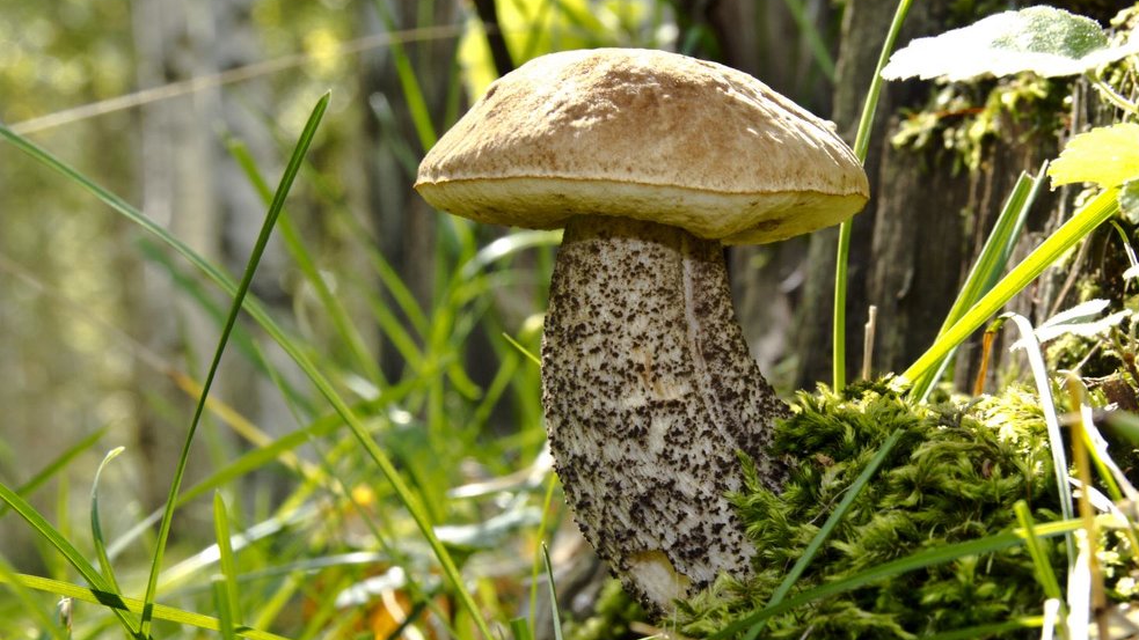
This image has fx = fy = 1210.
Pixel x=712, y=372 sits 31 cm from the camera.
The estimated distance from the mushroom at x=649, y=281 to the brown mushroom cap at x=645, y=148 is 6 cm.
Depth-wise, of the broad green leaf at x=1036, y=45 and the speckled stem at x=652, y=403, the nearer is the broad green leaf.
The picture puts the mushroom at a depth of 31 cm.
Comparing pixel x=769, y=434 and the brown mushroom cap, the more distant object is pixel x=769, y=434.
